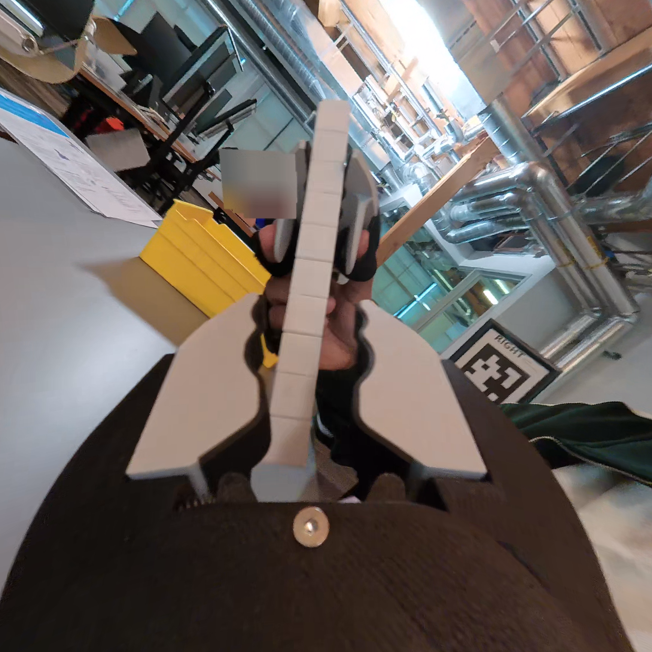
(1) dist the spot at pixel [370, 113] to the spot at pixel [568, 465]?
A: 2676 millimetres B: 4915 millimetres
Solution: B
(2) From the camera, how far is the spot at pixel [568, 465]?
A: 191 millimetres B: 62 millimetres C: 335 millimetres D: 108 millimetres
Solution: C
(3) please estimate depth for the spot at pixel [370, 113]
A: 8247 millimetres B: 4138 millimetres
Solution: B
(4) I'd like the distance from the camera to the spot at pixel [613, 435].
A: 341 millimetres B: 160 millimetres
Solution: A
(5) How far away from the viewer does the spot at pixel [33, 108] sit?
A: 536 millimetres B: 848 millimetres
Solution: A
(6) Give me the range from the camera to the spot at pixel [318, 235].
A: 159 millimetres B: 328 millimetres C: 1386 millimetres D: 674 millimetres
Solution: A
(7) Which lies at the greater depth: the spot at pixel [431, 371] or the spot at pixel [408, 114]?
A: the spot at pixel [431, 371] B: the spot at pixel [408, 114]
Solution: B
(8) Please give distance of the spot at pixel [33, 108] from the spot at pixel [408, 114].
A: 4974 millimetres B: 18934 millimetres C: 9705 millimetres
Solution: A
